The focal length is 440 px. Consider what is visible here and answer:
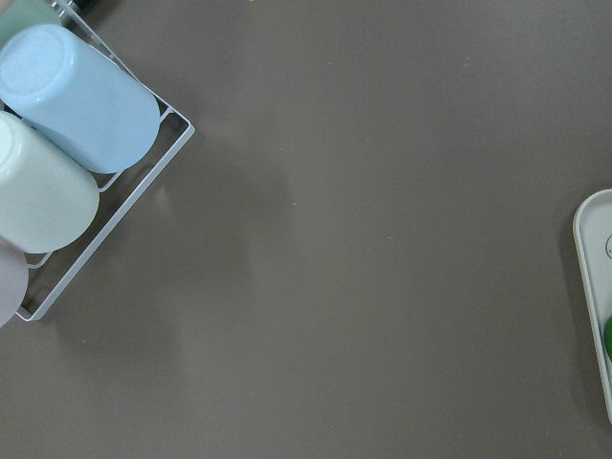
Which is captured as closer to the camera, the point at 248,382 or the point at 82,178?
the point at 82,178

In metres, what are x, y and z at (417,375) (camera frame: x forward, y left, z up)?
(0.383, -0.095, -0.123)

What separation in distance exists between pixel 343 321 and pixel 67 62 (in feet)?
0.92

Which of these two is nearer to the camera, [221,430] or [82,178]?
[82,178]

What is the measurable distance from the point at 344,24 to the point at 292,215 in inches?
7.51

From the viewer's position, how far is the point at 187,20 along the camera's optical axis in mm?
429

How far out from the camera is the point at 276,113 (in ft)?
1.36

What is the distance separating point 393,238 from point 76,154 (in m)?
0.26

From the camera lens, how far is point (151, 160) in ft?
1.35

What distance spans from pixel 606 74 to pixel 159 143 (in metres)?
0.42

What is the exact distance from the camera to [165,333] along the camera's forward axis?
0.39m

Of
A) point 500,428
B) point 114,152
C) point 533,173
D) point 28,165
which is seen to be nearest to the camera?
point 28,165

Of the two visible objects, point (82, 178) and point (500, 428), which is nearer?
point (82, 178)

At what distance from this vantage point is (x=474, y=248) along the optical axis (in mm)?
395

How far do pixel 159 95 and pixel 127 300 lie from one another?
19.3cm

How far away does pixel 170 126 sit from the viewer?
1.362 feet

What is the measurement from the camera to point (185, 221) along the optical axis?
40.5 cm

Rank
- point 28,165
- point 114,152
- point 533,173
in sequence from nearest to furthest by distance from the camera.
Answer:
point 28,165 < point 114,152 < point 533,173

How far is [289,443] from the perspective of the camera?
37.9cm

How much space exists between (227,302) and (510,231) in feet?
0.85

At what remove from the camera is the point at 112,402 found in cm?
38.7

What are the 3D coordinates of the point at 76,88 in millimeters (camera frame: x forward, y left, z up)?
(265, 138, 86)

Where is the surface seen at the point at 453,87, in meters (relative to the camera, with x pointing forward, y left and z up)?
(0.413, -0.137, 0.134)
